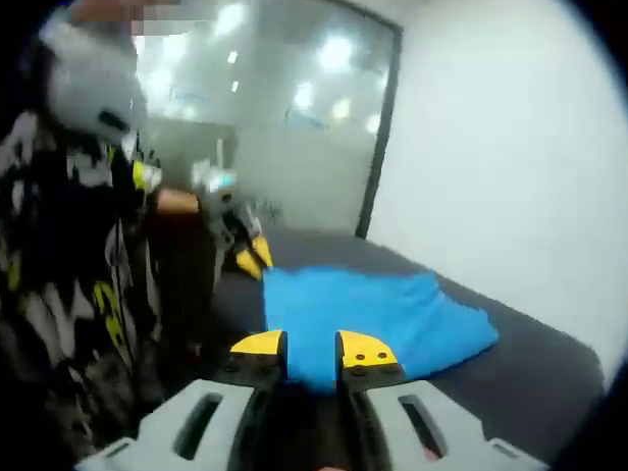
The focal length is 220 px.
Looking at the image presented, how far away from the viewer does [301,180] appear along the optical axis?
1113 mm

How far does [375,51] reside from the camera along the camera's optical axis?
3.288 feet

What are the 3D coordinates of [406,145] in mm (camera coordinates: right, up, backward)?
(474, 463, -970)

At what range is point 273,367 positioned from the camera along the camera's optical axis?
72mm

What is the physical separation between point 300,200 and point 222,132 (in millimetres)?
555

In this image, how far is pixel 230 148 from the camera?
0.976 metres

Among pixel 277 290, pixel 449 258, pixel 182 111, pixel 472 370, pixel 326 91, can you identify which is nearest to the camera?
pixel 472 370

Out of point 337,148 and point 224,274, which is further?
point 337,148

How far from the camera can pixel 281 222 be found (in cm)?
115.1

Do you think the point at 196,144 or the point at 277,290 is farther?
the point at 196,144

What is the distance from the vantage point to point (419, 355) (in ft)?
0.581

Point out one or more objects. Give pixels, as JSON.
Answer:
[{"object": "white wall", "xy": [500, 162]}, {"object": "glass partition", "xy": [285, 101]}]

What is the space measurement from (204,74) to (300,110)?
58.8 cm

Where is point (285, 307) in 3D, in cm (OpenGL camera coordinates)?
(-3.1, -8.1, -23.2)

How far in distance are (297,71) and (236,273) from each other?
1.141 meters

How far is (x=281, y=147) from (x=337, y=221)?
518 mm

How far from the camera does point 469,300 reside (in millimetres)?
412

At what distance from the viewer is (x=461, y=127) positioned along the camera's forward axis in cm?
63.1
